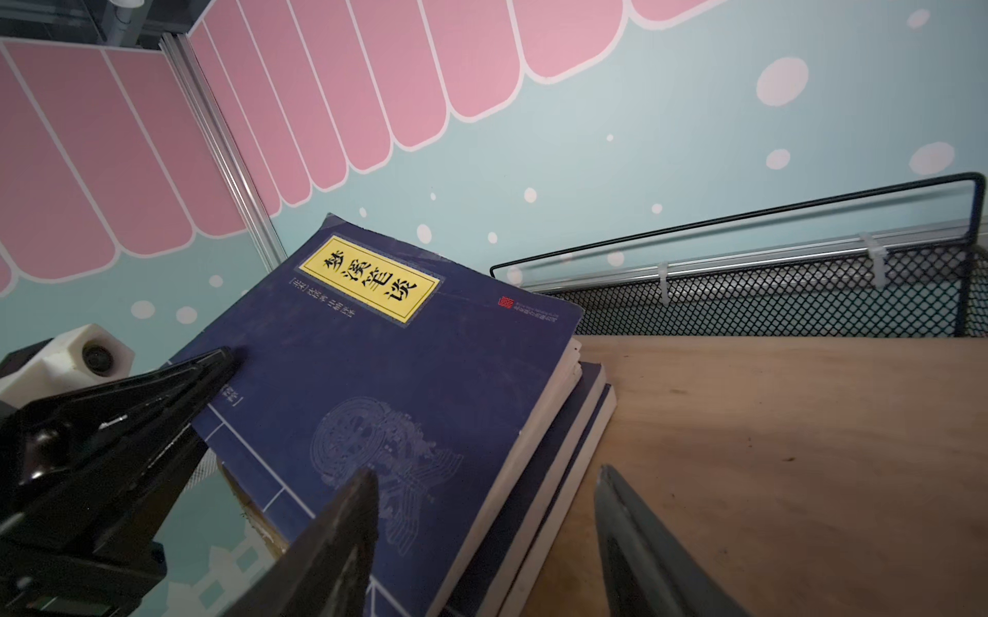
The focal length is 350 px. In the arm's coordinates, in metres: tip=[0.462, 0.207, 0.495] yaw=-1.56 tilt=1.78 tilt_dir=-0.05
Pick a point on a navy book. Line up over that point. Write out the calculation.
Navy book: pixel (403, 361)
Where the gripper would land: below the picture
Offset right in the picture ≈ -0.033 m
Offset up in the picture ≈ 0.070 m
Picture right, in the arm's axes = (cos(yaw), sin(yaw)) = (cos(-1.56), sin(-1.56)) = (0.011, -1.000)
Picture up, in the arm's axes = (-sin(yaw), cos(yaw)) = (1.000, 0.011)
Move = offset right · picture right + offset up · picture up = -0.033 · (0.011, -1.000) + 0.070 · (1.000, 0.011) = (0.070, 0.034) m
Target = tip + move = (0.462, 0.207) + (0.070, 0.034) = (0.532, 0.241) m
Length of the move = √(0.070² + 0.034²) = 0.078 m
Lined up to begin with (within 0.02 m)? 0.078 ≥ 0.02, so no
